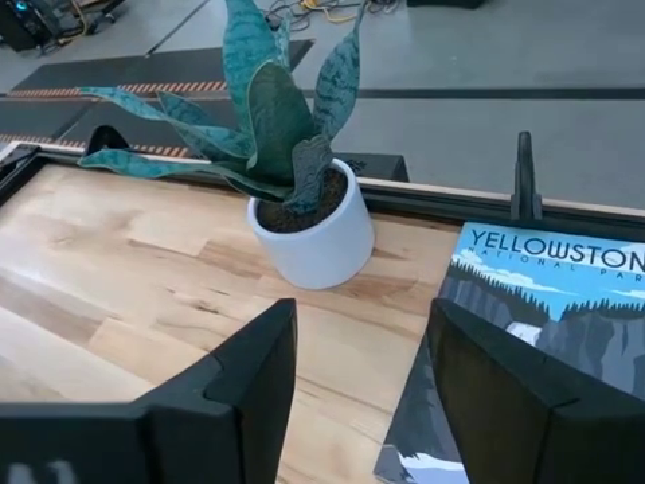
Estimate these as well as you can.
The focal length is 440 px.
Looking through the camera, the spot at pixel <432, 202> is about 0.408 m away.
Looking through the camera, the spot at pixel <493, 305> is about 0.335 m away.
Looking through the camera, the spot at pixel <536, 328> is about 0.314 m away.
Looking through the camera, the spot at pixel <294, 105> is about 0.242 m away.
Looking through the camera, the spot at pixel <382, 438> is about 0.303 m away.
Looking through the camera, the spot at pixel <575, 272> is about 0.331 m away.
